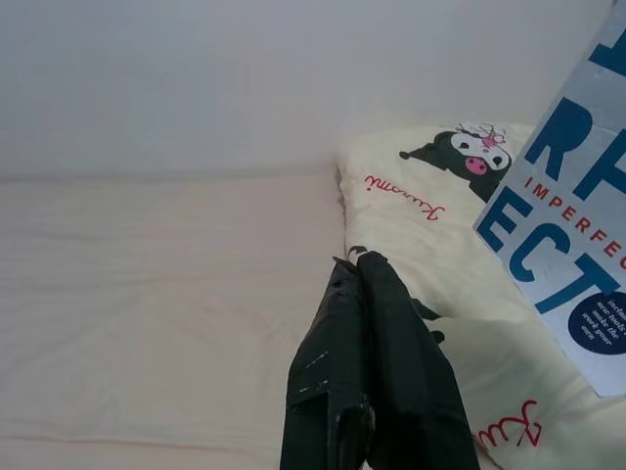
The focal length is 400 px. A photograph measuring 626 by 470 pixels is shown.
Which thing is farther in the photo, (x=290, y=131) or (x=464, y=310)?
(x=290, y=131)

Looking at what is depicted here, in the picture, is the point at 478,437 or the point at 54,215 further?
the point at 54,215

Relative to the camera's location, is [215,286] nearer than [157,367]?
No

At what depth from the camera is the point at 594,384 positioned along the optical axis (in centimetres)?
20.2

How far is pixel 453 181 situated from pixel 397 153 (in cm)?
11.6

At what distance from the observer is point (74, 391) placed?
0.495 meters

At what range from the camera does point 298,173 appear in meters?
0.881

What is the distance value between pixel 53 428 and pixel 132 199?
0.474 m

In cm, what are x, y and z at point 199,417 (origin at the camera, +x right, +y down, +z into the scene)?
(-13.7, 21.6, 46.7)

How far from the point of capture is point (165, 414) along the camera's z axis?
470 mm

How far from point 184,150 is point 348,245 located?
1.455 feet

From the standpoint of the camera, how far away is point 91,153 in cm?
84.9

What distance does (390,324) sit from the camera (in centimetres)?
7.3

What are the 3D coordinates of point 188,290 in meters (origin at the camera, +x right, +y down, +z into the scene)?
(-0.199, 0.089, 0.623)

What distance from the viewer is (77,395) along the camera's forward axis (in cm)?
49.1

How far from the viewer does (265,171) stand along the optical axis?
2.907ft

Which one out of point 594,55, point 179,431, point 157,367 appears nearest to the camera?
point 594,55

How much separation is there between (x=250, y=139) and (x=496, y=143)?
496mm

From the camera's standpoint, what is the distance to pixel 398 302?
8.0cm

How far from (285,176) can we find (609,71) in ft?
2.300

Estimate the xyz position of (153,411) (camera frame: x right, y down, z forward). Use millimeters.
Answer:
(-194, 212, 473)

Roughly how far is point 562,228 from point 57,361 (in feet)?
1.958

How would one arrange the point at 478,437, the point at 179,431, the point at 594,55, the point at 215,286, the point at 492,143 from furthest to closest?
the point at 492,143 > the point at 215,286 > the point at 179,431 > the point at 478,437 > the point at 594,55
